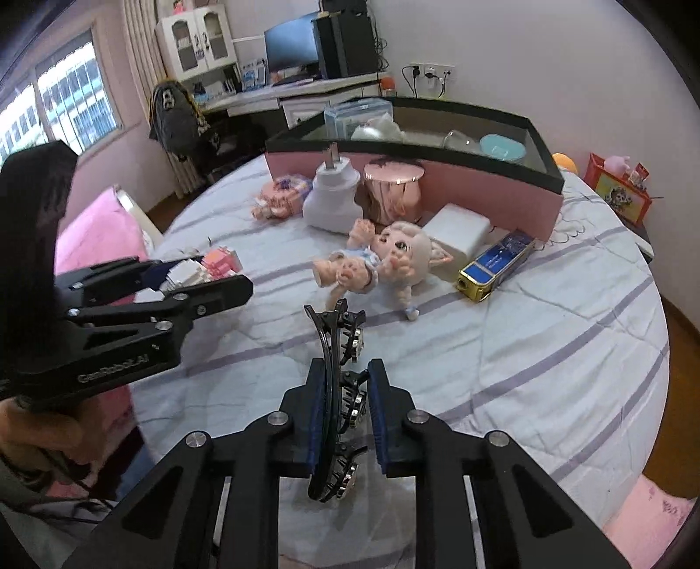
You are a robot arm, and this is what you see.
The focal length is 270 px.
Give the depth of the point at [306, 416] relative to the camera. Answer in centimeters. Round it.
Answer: About 8 cm
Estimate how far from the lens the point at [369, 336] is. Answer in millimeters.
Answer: About 151 mm
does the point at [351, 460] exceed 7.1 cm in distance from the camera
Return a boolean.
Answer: True
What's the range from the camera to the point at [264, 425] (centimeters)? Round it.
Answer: About 7 cm
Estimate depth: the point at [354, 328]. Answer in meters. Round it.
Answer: About 0.13 m
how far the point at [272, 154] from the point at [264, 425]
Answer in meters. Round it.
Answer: About 0.26 m
